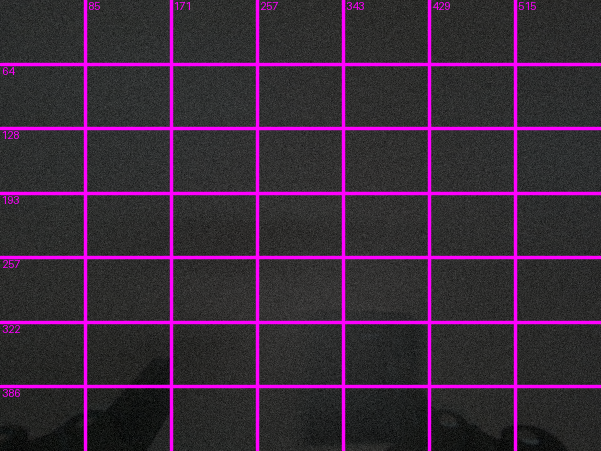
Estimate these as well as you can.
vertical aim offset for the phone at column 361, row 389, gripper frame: Down: 0.043 m.
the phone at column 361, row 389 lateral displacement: Right: 0.047 m.
